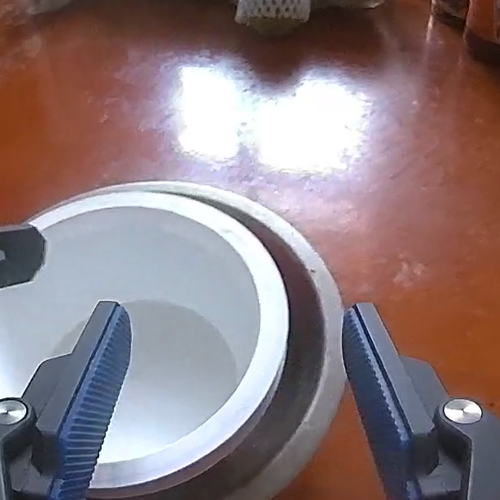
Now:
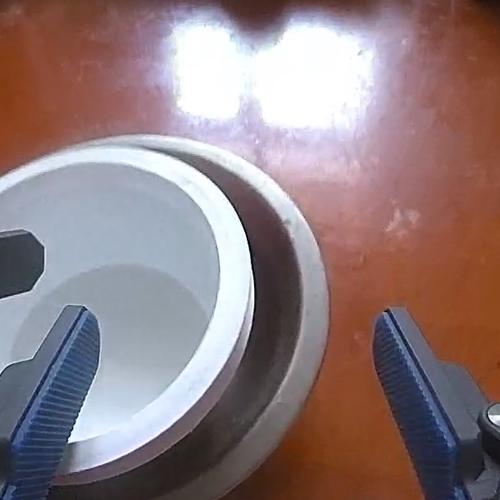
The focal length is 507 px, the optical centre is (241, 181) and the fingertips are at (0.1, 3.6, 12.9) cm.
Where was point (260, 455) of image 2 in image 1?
[282, 481]
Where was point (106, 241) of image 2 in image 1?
[142, 279]
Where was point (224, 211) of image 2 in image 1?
[263, 260]
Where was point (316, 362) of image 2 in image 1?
[341, 398]
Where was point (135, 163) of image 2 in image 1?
[174, 209]
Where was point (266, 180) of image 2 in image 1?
[292, 231]
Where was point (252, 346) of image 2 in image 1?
[282, 384]
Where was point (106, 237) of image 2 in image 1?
[143, 276]
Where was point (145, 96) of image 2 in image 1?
[170, 139]
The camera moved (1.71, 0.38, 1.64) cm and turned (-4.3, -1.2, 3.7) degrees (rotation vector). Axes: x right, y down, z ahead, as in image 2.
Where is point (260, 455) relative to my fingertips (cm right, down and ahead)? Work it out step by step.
In image 1: (282, 481)
Lens distortion: too large to triangulate
Depth by eye: about 11.0 cm
Right of the camera: about 0.4 cm
Down from the camera: about 6.7 cm
From the fingertips = (right, down, depth) - fingertips = (0.4, 6.7, 11.0) - (0.1, 3.6, 12.9) = (0.3, 3.1, -1.9) cm
Would closing now pinch that exact spot? no
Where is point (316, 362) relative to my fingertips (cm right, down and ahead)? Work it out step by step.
In image 1: (341, 398)
Lens distortion: too large to triangulate
Depth by eye: about 12.7 cm
Right of the camera: about 2.0 cm
Down from the camera: about 4.8 cm
From the fingertips = (right, down, depth) - fingertips = (2.0, 4.8, 12.7) - (0.1, 3.6, 12.9) = (1.9, 1.2, -0.2) cm
Would closing now pinch that exact spot? maybe
